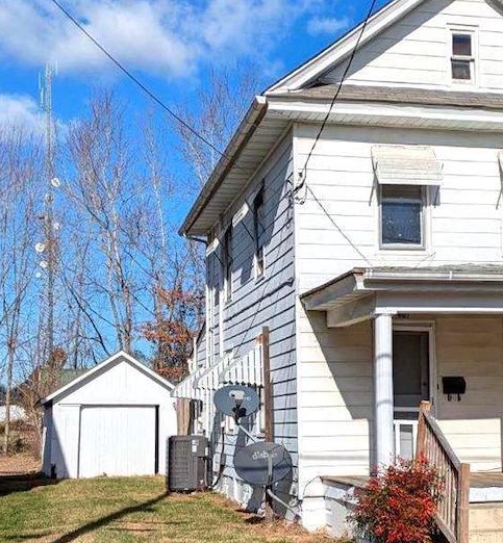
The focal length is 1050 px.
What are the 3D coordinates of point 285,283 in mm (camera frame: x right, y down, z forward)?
(490, 168, 14877)

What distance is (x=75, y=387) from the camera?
2707cm

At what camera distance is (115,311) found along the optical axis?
4027 centimetres

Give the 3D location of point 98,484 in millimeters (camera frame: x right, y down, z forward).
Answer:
(-3459, 4830, 24131)

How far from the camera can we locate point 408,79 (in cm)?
1480

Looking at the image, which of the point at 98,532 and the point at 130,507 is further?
the point at 130,507

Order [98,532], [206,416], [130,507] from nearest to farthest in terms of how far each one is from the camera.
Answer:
[98,532] → [130,507] → [206,416]

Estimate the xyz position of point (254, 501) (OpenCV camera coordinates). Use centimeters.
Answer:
(6, 360, 1648)

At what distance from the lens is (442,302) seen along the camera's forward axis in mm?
12420

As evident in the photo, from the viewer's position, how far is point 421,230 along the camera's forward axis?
14526 mm

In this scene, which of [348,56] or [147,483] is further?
[147,483]

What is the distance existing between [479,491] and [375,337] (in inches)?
85.0

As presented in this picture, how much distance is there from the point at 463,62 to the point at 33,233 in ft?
94.6

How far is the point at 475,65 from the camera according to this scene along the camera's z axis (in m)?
15.1

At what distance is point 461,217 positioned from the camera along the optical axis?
14606mm

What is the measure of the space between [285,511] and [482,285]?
4.58 m

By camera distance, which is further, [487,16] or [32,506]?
[32,506]

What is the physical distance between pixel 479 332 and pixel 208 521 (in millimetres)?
4726

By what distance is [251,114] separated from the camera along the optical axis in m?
14.5

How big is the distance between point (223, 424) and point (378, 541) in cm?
952

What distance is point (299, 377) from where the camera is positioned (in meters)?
14.1

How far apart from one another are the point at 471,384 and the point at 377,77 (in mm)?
4475

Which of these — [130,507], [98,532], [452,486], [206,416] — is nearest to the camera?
[452,486]
